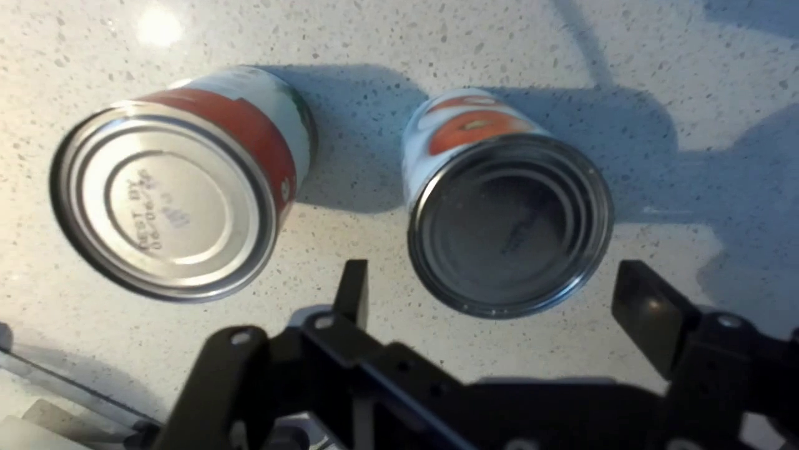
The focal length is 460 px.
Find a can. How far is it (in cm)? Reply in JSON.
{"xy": [509, 200], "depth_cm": 15.9}
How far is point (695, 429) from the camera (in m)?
0.072
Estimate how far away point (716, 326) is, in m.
0.112
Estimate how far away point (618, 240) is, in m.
0.296
